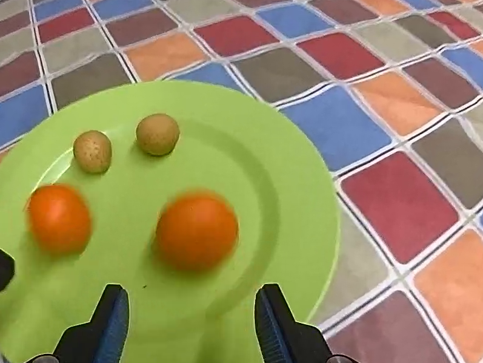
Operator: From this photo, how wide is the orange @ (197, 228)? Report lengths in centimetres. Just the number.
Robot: 4.1
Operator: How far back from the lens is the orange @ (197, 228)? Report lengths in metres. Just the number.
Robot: 0.179
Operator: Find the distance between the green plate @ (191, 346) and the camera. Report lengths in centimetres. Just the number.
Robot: 16.6
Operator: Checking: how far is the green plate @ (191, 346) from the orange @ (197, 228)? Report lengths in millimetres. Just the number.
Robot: 57
